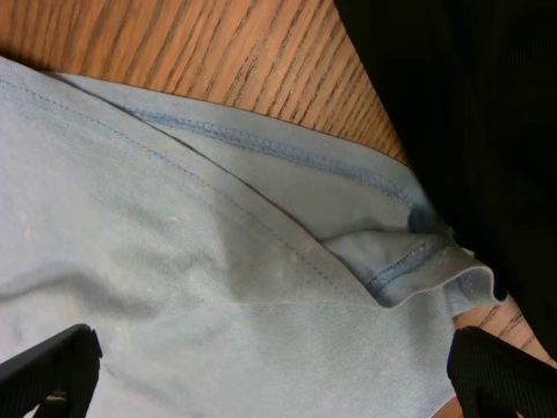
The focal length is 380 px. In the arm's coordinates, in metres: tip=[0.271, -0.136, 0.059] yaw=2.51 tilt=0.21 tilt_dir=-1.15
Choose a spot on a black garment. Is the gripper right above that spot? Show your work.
Black garment: pixel (511, 79)
Going straight down, the gripper lands at: (302, 245)
Error right in the picture ≈ 0.066 m
Error up in the picture ≈ 0.064 m
Picture right, in the arm's axes = (cos(yaw), sin(yaw)) = (cos(2.51), sin(2.51)) = (-0.807, 0.590)
Picture up, in the arm's axes = (-sin(yaw), cos(yaw)) = (-0.590, -0.807)
Move = error right × picture right + error up × picture up = 0.066 × (-0.807, 0.590) + 0.064 × (-0.590, -0.807) = (-0.091, -0.013) m
New position = tip + move = (0.271, -0.136) + (-0.091, -0.013) = (0.180, -0.149) m
Length of the move = √((-0.091)² + (-0.013)²) = 0.092 m
Lined up (within 0.02 m)? 0.092 ≥ 0.02, so no
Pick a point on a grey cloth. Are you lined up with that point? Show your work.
Grey cloth: pixel (152, 215)
Going straight down, the gripper lands at: (302, 245)
Error right in the picture ≈ -0.069 m
Error up in the picture ≈ 0.005 m
Picture right, in the arm's axes = (cos(yaw), sin(yaw)) = (cos(2.51), sin(2.51)) = (-0.807, 0.590)
Picture up, in the arm's axes = (-sin(yaw), cos(yaw)) = (-0.590, -0.807)
Move = error right × picture right + error up × picture up = -0.069 × (-0.807, 0.590) + 0.005 × (-0.590, -0.807) = (0.053, -0.045) m
New position = tip + move = (0.271, -0.136) + (0.053, -0.045) = (0.324, -0.181) m
Length of the move = √(0.053² + (-0.045)²) = 0.070 m
Lined up (within 0.02 m)? 0.070 ≥ 0.02, so no
